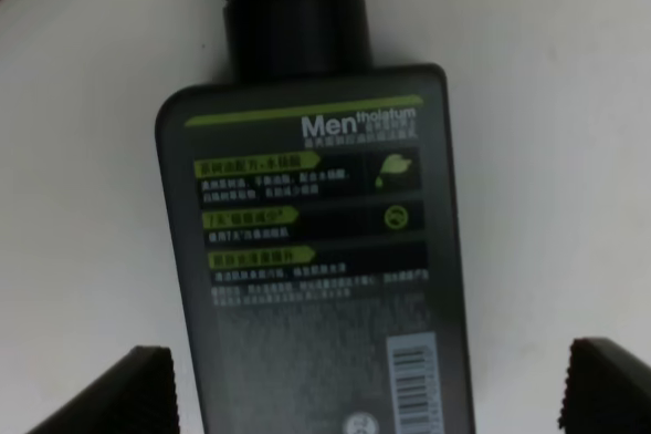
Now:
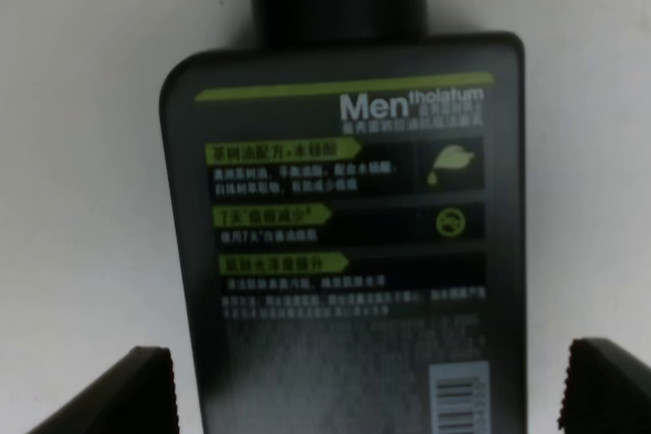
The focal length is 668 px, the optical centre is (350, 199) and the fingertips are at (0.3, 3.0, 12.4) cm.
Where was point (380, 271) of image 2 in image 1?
[341, 259]
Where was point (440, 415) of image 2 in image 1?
[397, 380]
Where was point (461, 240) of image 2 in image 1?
[405, 232]
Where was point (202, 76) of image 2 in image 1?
[191, 106]
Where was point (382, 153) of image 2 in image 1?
[338, 162]
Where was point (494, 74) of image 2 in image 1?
[423, 97]
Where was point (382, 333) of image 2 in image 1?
[346, 312]
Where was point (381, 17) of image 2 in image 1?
[332, 55]
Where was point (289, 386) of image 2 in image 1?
[270, 362]
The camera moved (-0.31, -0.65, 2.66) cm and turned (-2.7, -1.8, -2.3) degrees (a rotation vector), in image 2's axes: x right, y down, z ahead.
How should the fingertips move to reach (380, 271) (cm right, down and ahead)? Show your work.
Same point in image 1: (341, 259)
Lens distortion: small
Without the rotation = (341, 259) rotated by (2.7, 1.8, 2.3) degrees = (360, 227)
Parallax in y = 227 - 271 = -44 px
Pixels from centre = 227 - 199 = 28 px
Depth = (focal length × move down - pixels from centre × move ahead) / parallax = (668 × (-0.65) - 28 × 2.66) / (-44) = (-434.2 - 74.48) / (-44) = -508.68 / (-44) = 11.6 cm
Right of the camera = (x - centre x) × depth / focal length = (380 - 350) × 11.6 / 668 = 0.5 cm
Down from the camera = (y - centre y) × depth / focal length = (271 - 199) × 11.6 / 668 = 1.3 cm
From the fingertips = (right, down, depth) - fingertips = (0.5, 1.3, 11.6) - (0.3, 3.0, 12.4) = (0.2, -1.7, -0.8) cm
Would closing now pinch that exact spot? no
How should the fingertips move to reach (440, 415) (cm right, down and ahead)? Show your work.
Same point in image 1: (397, 380)
Lens distortion: small
Without the rotation = (397, 380) rotated by (2.7, 1.8, 2.3) degrees = (411, 349)
Parallax in y = 349 - 415 = -66 px
Pixels from centre = 349 - 199 = 150 px
Depth = (focal length × move down - pixels from centre × move ahead) / parallax = (668 × (-0.65) - 150 × 2.66) / (-66) = (-434.2 - 399) / (-66) = -833.2 / (-66) = 12.6 cm
Right of the camera = (x - centre x) × depth / focal length = (440 - 350) × 12.6 / 668 = 1.7 cm
Down from the camera = (y - centre y) × depth / focal length = (415 - 199) × 12.6 / 668 = 4.1 cm
From the fingertips = (right, down, depth) - fingertips = (1.7, 4.1, 12.6) - (0.3, 3.0, 12.4) = (1.4, 1.1, 0.2) cm
Would closing now pinch that exact spot? maybe
